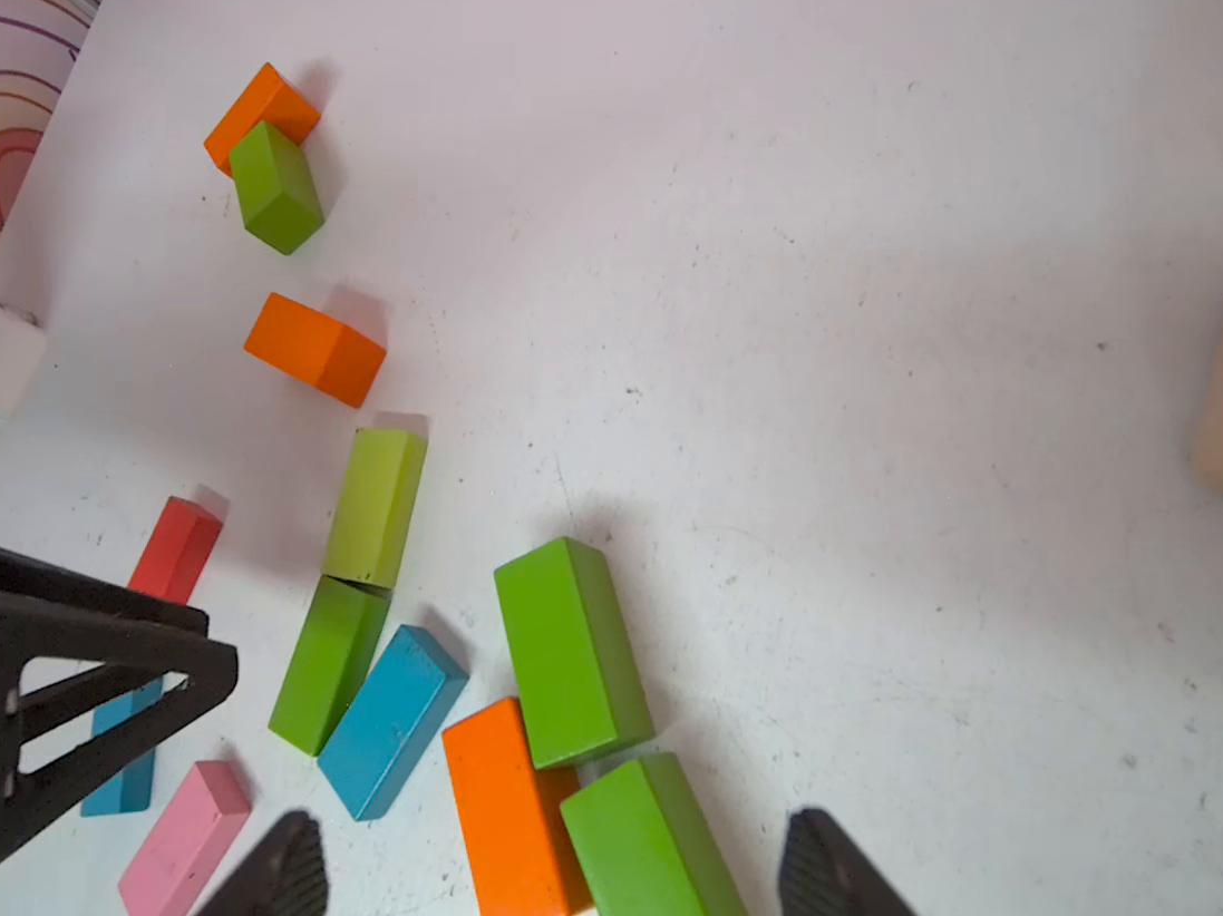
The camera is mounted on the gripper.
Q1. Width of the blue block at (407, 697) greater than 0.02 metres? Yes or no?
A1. yes

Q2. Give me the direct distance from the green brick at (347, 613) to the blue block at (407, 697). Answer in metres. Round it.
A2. 0.04

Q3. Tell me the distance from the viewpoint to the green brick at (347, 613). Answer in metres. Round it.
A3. 0.30

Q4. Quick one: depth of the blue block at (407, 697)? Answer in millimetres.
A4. 276

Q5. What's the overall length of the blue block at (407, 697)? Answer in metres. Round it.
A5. 0.06

